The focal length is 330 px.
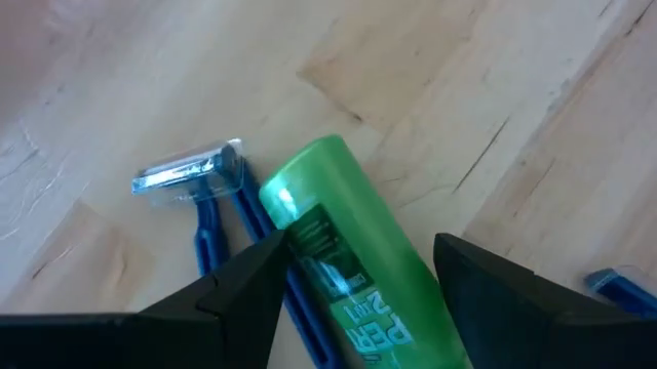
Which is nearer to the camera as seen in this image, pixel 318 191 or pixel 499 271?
pixel 499 271

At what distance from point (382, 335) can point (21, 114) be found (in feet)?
0.59

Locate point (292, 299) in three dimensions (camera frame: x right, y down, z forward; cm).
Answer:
(-1.4, 4.0, 11.9)

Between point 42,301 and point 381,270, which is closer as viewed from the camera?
point 381,270

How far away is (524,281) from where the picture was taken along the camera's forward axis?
71mm

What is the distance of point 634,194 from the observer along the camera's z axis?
0.13 meters

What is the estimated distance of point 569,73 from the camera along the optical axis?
0.438 ft

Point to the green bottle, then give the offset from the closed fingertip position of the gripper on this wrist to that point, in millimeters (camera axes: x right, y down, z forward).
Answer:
[354, 271], offset (-3, 6, -10)

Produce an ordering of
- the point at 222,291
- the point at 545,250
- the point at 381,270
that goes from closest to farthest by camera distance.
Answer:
the point at 222,291 < the point at 381,270 < the point at 545,250

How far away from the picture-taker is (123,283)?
14.1 centimetres

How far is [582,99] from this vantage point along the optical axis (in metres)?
0.13

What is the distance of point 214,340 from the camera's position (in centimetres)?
5.6

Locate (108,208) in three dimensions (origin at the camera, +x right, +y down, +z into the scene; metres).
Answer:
(-0.097, 0.009, 0.144)

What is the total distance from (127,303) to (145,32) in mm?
120

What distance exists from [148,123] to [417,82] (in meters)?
0.12

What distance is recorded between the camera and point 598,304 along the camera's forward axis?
63 millimetres

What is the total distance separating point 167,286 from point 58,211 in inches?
2.39

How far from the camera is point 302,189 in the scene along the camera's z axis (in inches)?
3.98
